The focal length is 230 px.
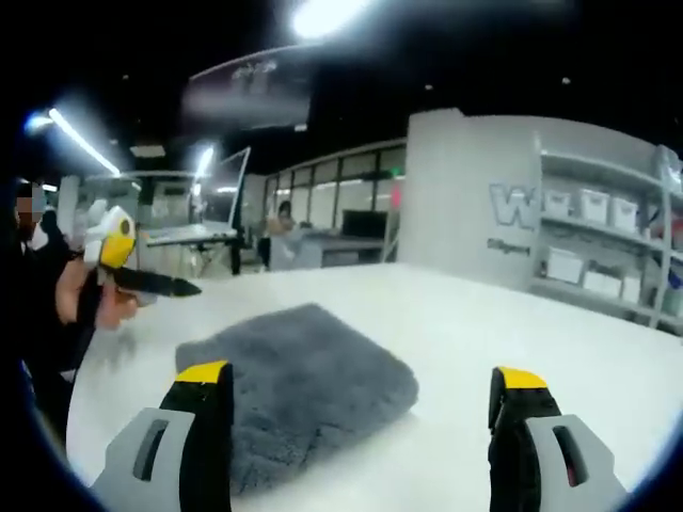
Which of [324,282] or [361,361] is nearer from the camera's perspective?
[361,361]

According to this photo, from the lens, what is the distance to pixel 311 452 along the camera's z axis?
106 mm

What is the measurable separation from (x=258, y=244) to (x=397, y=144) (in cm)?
290.4

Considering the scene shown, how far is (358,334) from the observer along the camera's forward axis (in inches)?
8.66

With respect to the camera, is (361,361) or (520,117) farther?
(520,117)

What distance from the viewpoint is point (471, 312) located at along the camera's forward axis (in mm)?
511

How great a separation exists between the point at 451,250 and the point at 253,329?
9.027ft

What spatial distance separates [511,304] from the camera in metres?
0.592

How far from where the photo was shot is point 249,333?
7.47 inches

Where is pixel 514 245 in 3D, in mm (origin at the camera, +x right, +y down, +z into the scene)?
(1795, -229, 2110)

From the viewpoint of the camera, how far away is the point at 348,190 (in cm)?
440.7

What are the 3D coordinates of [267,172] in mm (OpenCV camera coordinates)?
(-2471, -2594, 5521)

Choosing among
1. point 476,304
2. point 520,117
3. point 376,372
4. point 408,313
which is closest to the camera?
point 376,372

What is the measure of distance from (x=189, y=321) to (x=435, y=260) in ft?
9.147

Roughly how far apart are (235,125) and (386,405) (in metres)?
0.775

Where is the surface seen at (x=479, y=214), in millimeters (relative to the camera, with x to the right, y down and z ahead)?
(1459, -607, 2358)

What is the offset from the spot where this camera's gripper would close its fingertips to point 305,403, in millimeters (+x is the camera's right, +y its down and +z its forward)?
(-45, 36, 0)

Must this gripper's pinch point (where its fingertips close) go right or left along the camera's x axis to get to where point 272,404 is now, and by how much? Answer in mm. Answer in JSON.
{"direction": "left", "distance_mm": 66}

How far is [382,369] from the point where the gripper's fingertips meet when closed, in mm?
58

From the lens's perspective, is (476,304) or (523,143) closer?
(476,304)

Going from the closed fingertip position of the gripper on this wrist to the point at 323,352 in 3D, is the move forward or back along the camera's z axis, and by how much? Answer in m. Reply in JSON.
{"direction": "forward", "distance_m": 0.055}

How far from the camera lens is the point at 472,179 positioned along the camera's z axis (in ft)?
7.717

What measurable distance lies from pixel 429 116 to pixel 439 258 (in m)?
1.988

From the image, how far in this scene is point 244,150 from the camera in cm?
53.6

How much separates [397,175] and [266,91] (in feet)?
11.374

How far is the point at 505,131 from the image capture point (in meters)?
1.951

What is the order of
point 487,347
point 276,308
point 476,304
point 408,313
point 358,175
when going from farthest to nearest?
point 358,175 → point 476,304 → point 408,313 → point 276,308 → point 487,347
